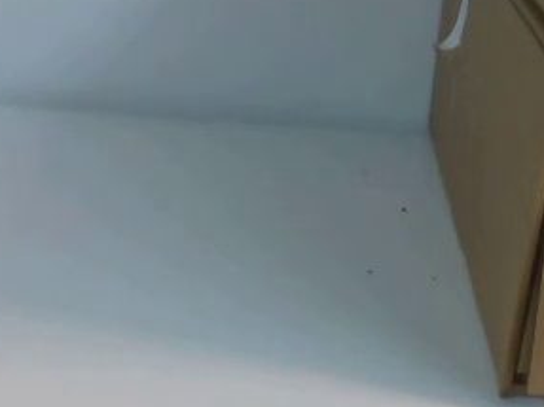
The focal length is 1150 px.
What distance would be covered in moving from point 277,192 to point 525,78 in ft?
0.704

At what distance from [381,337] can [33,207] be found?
209 millimetres

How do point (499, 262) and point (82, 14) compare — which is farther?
point (82, 14)

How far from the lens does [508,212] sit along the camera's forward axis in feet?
1.550

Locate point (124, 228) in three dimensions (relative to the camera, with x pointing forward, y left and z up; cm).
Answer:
(59.2, 7.4, -1.3)

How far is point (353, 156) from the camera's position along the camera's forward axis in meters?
0.703

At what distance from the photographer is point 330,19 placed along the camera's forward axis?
735mm

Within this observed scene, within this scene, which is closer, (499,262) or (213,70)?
(499,262)

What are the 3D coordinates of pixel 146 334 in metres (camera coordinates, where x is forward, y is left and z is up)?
(0.494, 0.053, -0.056)

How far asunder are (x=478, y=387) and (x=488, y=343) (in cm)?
3.1

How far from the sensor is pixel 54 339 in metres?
0.486

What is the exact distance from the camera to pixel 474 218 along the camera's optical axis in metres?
0.554

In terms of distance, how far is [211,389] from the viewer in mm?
456

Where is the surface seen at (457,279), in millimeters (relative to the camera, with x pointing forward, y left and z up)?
(555, -90, -37)

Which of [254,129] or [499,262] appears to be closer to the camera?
[499,262]

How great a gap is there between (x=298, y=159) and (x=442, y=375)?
249 millimetres

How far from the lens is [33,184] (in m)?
0.638

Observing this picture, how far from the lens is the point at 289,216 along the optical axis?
2.017ft

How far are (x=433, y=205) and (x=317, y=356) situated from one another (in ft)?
0.610

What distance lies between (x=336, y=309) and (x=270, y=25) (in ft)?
0.882

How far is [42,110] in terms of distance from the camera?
74.7 cm
